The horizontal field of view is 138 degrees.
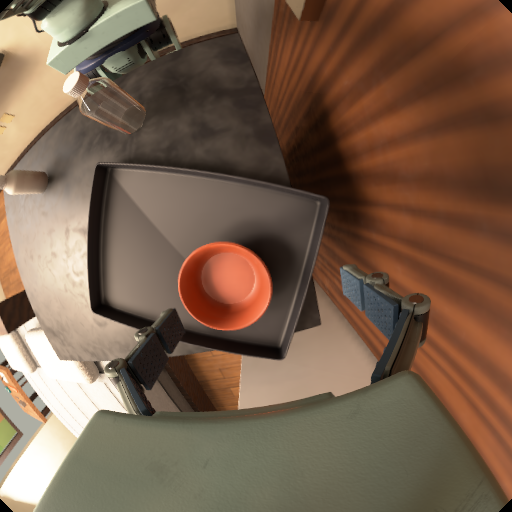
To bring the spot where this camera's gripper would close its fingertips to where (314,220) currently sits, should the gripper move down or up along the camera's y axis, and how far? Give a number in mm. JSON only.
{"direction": "up", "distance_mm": 81}

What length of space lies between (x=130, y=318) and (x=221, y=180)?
0.777 feet

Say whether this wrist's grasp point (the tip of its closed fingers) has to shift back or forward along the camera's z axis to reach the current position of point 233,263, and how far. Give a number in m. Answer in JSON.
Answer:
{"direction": "forward", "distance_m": 0.089}

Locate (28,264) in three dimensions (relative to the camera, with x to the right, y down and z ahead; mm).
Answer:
(-479, 18, 262)

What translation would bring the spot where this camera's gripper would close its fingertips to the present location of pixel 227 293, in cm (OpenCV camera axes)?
(-3.8, 1.0, 9.8)

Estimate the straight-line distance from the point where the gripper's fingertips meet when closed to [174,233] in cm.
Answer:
15.2

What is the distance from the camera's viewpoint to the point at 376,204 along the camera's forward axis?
341 millimetres

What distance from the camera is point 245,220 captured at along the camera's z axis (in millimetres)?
252

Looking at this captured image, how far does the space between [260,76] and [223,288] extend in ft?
4.166

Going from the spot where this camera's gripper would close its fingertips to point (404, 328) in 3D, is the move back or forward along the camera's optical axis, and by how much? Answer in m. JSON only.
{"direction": "back", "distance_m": 0.097}

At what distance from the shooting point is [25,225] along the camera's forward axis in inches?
9.62

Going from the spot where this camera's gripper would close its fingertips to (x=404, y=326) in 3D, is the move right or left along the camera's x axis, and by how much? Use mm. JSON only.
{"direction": "right", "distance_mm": 60}

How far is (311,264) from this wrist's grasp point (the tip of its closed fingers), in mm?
102

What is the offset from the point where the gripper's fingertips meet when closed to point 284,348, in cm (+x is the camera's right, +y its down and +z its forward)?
(3.7, 9.0, 10.7)

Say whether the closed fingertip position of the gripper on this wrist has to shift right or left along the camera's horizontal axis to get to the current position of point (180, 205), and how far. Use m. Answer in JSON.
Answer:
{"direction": "left", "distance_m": 0.095}

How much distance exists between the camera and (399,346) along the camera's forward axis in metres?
0.062

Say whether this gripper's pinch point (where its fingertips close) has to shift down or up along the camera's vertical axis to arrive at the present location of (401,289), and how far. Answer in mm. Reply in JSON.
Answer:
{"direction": "down", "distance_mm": 23}

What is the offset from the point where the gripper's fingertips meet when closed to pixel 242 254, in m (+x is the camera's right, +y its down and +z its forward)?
(-0.018, -0.039, 0.082)

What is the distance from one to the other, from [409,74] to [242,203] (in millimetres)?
271

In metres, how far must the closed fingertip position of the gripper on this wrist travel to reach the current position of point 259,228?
0.113
